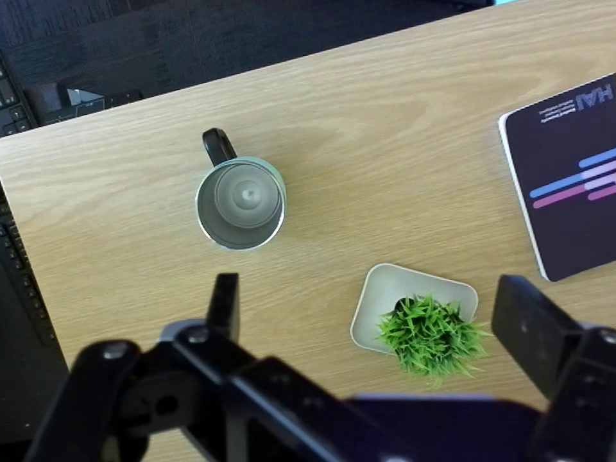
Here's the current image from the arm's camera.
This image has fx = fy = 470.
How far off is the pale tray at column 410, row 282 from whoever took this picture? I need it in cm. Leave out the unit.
59.8
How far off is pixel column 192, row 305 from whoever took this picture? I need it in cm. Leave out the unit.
59.7
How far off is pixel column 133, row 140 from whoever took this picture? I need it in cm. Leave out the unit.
55.1
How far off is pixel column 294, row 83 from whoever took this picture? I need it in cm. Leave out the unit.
54.5
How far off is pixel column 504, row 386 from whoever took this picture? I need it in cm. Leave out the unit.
63.3
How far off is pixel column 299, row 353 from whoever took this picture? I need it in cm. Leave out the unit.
61.5
